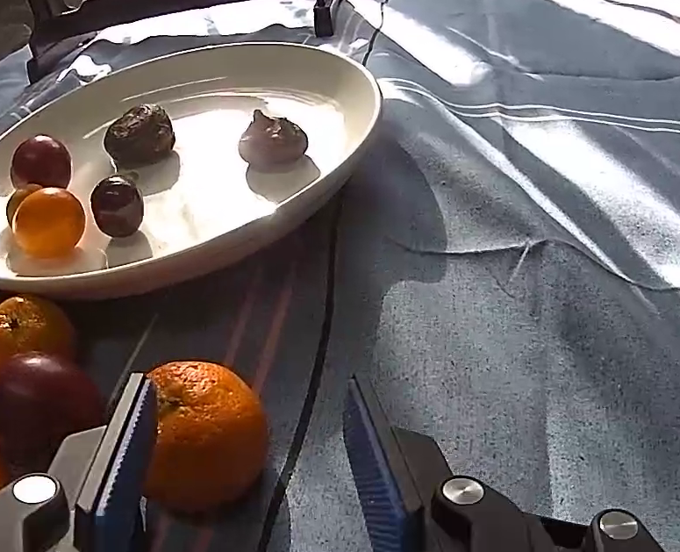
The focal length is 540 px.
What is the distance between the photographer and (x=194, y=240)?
0.24m

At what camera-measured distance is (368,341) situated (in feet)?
0.64

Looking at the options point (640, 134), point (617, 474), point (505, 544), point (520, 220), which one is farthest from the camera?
point (640, 134)

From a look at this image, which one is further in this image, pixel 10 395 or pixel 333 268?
pixel 333 268

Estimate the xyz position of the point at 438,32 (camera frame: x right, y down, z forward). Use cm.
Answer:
(9.5, -21.6, 44.8)

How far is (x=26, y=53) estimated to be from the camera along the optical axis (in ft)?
1.97

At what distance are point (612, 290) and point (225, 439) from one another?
14.9 centimetres

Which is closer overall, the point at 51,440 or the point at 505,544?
the point at 505,544

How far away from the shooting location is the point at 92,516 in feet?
0.23

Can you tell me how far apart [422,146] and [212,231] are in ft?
0.38

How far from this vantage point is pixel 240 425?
14.2 cm

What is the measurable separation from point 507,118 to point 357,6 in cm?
30.3

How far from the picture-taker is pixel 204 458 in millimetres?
134

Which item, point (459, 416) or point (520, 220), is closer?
point (459, 416)

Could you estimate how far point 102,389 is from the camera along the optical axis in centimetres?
18.8

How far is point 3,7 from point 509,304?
1.53 meters

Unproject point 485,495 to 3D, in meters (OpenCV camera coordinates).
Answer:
(0.025, 0.036, 0.082)

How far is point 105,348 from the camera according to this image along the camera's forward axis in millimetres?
203

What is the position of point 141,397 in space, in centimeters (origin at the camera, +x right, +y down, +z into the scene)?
(-4.1, 2.6, 10.7)

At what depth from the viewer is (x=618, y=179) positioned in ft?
0.84

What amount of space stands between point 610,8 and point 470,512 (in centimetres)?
56.9

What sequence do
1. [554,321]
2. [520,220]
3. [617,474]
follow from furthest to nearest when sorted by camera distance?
1. [520,220]
2. [554,321]
3. [617,474]

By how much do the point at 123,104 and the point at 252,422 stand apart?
29.9 cm
